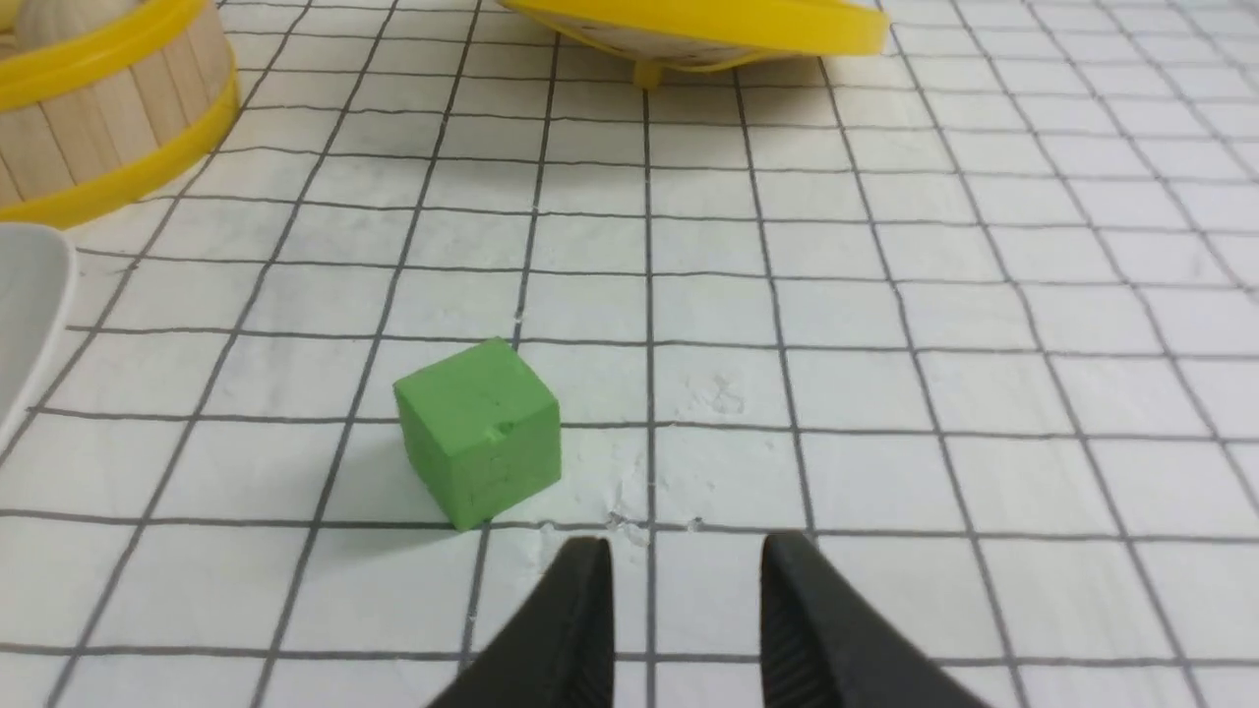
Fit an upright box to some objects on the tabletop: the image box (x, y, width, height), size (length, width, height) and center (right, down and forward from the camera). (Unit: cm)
1. green cube: [393, 338, 168, 192]; [3.8, 3.4, 3.7]; [-4.4, 2.6, 26.3] cm

